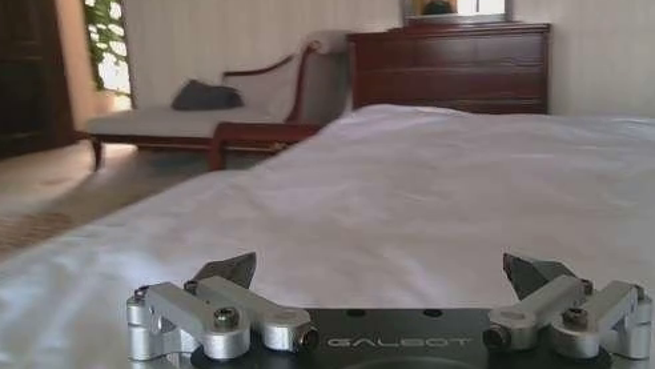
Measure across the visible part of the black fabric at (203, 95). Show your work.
Real size ≈ 44.5 cm
Endpoints: (176, 95), (238, 95)
Apparent size = 238 - 176 = 62 px
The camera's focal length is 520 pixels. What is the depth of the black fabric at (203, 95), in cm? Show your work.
Distance from the camera = focal length · real size / apparent size = 520 · 44.5 / 62 = 373.2 cm
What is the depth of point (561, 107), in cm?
324.1
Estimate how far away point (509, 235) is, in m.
0.60
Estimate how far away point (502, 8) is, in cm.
318.7
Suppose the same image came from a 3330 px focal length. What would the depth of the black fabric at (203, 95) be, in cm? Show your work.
Distance from the camera = focal length · real size / apparent size = 3330 · 44.5 / 62 = 2390.1 cm
